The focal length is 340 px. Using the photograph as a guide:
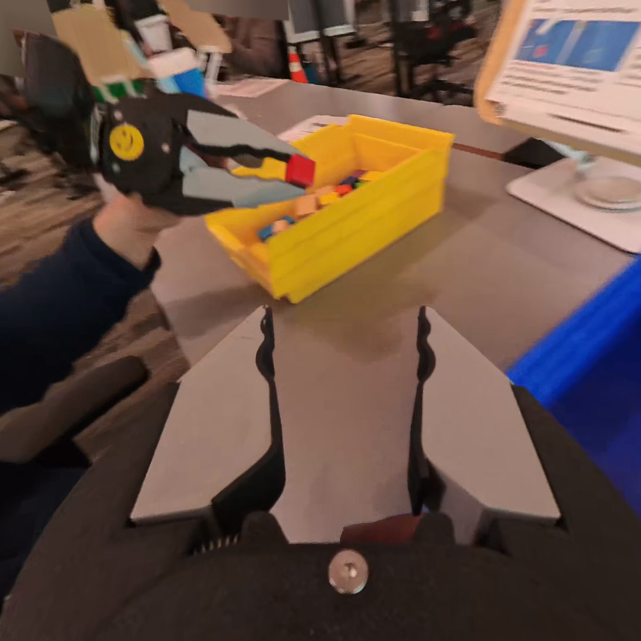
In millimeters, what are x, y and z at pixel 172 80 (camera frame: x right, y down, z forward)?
(-271, -449, 693)

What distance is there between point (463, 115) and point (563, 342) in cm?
71.6

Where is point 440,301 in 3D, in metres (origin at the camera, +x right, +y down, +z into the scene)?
(0.139, -0.020, 0.374)

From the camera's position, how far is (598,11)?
1.052 ft

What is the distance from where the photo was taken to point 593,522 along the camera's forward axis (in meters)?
0.054

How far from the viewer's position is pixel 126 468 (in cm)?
7.0

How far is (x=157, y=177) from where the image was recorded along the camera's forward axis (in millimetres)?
293

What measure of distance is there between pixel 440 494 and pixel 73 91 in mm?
282

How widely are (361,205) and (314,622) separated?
1.310 ft

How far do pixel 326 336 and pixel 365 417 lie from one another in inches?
4.46

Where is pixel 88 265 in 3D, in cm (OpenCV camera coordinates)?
(-23.2, -5.4, 36.9)

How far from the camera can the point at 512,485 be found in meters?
0.061

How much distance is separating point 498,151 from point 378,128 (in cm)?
23.2

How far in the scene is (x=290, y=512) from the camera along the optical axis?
25.9 centimetres

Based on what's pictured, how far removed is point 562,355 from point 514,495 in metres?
0.195

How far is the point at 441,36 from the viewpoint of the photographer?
2.424 meters

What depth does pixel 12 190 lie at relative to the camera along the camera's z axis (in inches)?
163.06

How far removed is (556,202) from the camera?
439mm
